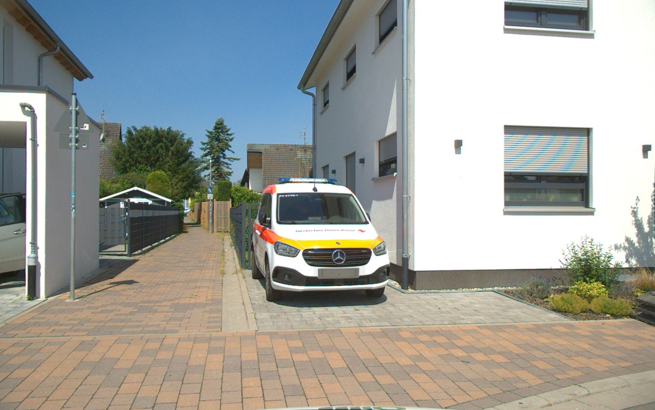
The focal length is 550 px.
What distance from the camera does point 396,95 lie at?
10.5 meters

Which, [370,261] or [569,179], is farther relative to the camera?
[569,179]

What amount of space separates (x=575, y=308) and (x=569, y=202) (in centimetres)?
303

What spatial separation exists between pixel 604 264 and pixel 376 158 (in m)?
5.08

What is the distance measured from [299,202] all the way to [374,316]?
4.50 m

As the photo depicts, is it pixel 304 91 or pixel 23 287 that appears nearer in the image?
pixel 23 287

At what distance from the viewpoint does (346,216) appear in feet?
32.9

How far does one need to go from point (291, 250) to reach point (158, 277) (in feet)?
14.2

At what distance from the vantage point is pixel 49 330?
240 inches

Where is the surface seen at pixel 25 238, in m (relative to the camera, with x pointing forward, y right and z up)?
(9.31, -5.20, -0.60)

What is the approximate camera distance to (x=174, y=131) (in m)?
44.8

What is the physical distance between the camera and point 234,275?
12.0 meters

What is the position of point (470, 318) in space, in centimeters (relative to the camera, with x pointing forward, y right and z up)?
(701, 175, -141)

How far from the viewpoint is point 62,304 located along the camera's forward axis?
789 cm

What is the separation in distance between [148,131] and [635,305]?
135 feet

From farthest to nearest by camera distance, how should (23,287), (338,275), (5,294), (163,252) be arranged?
1. (163,252)
2. (23,287)
3. (5,294)
4. (338,275)

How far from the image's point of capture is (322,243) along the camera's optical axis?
7623 millimetres

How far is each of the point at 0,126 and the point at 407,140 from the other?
21.6 ft

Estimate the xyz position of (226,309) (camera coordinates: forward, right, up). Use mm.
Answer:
(7642, -1484, -1423)

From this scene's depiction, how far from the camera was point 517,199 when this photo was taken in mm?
9784

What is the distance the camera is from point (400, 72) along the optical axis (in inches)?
401

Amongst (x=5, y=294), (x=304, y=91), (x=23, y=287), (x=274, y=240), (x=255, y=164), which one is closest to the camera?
(x=274, y=240)

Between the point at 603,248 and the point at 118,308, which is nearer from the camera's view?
the point at 118,308
